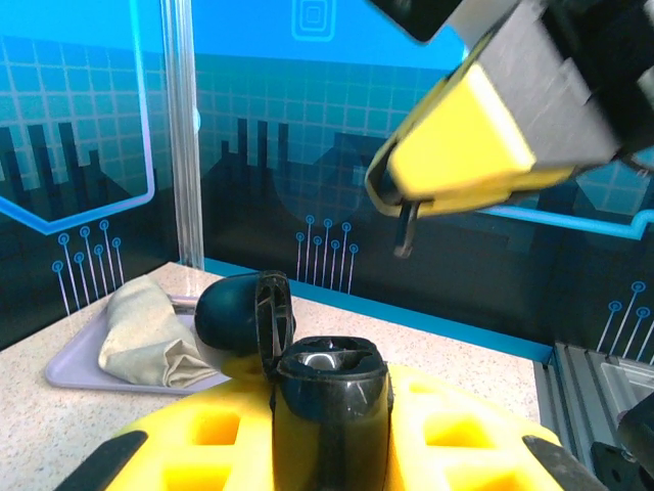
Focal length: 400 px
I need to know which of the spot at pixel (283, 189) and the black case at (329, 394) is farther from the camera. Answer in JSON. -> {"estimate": "spot at pixel (283, 189)"}
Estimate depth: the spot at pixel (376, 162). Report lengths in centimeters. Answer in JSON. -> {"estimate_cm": 14.9}
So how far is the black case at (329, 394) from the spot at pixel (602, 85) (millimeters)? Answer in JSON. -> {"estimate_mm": 144}
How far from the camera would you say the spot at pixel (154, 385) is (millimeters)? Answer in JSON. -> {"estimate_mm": 494}
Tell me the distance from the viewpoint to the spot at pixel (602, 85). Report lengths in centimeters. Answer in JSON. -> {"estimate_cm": 13.6}
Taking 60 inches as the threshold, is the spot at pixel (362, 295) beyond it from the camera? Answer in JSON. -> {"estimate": false}
